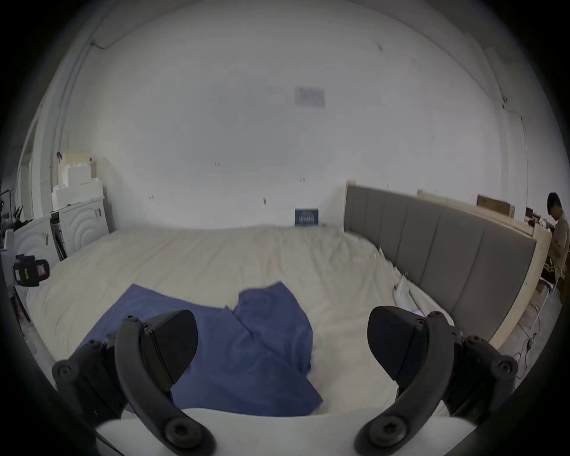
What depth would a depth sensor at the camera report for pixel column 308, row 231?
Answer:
41.9 inches
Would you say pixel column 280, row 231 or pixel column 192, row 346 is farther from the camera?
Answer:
pixel column 280, row 231
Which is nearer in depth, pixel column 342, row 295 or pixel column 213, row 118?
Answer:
pixel column 342, row 295
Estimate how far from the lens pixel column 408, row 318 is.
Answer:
2.2 inches
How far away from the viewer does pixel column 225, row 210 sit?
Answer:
47.3 inches
